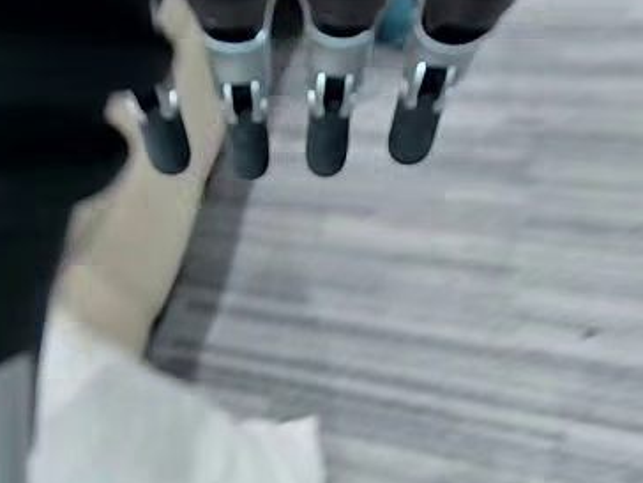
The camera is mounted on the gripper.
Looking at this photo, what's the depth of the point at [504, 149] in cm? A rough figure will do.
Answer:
In this image, the depth of the point at [504, 149] is roughly 69 cm.
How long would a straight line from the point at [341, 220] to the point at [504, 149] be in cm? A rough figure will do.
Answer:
The distance of the point at [341, 220] from the point at [504, 149] is about 21 cm.
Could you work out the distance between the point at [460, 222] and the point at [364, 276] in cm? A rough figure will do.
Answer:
From the point at [460, 222] to the point at [364, 276] it is 13 cm.
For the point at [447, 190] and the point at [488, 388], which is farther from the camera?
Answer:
Measured from the camera, the farther of the point at [447, 190] and the point at [488, 388] is the point at [447, 190].
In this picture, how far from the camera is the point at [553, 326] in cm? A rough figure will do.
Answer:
The point at [553, 326] is at a depth of 58 cm.
